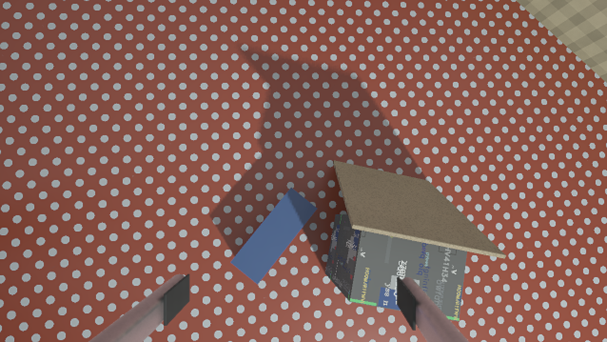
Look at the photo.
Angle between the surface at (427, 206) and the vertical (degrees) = 27
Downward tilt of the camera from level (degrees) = 81
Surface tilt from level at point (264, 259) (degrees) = 0
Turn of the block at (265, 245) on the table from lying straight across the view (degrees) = 51
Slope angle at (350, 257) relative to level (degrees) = 90
